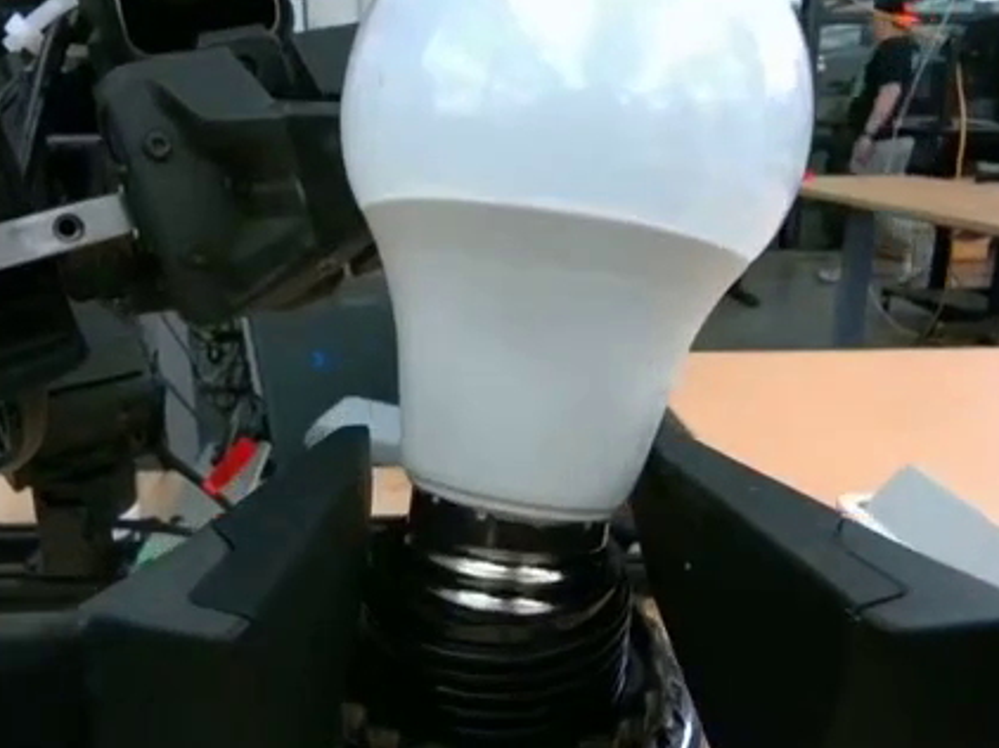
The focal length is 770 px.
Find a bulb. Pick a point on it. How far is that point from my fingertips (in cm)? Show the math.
Where the fingertips would meet: pixel (527, 456), depth ~ 10.9 cm
Bulb: pixel (576, 95), depth ~ 8.0 cm
Forward = object depth - fingertip depth = 8.0 - 10.9 = -2.9 cm
Right of the fingertips ~ 0.2 cm
Down from the fingertips ~ -4.2 cm
Total distance = sqrt(forward**2 + right**2 + down**2) = sqrt((-2.9)**2 + 0.2**2 + (-4.2)**2) = 5.1 cm
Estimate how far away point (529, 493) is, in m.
0.092
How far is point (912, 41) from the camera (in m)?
3.679
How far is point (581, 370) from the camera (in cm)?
8.9
